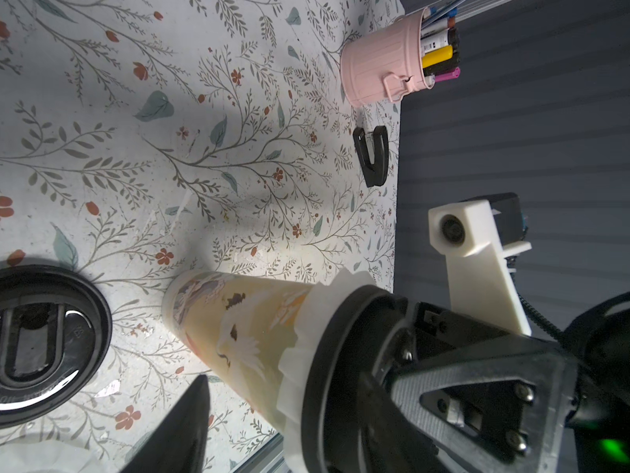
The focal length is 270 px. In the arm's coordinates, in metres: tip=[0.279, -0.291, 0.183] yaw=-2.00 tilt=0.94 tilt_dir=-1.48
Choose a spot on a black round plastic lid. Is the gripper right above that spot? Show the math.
Black round plastic lid: at (10, 343)
Spot straight below the gripper: (116, 299)
Offset right in the image ≈ -0.059 m
Offset up in the image ≈ -0.008 m
Image right, in the arm's axes = (cos(yaw), sin(yaw)) = (cos(-2.00), sin(-2.00)) = (-0.416, -0.909)
Image up, in the arm's axes = (-sin(yaw), cos(yaw)) = (0.909, -0.416)
Move = offset right · image right + offset up · image up = -0.059 · (-0.416, -0.909) + (-0.008) · (0.909, -0.416) = (0.017, 0.057) m
Target = tip + move = (0.279, -0.291) + (0.017, 0.057) = (0.296, -0.234) m
Distance to move = √(0.017² + 0.057²) = 0.059 m
Lined up (within 0.02 m)? 0.059 ≥ 0.02, so no
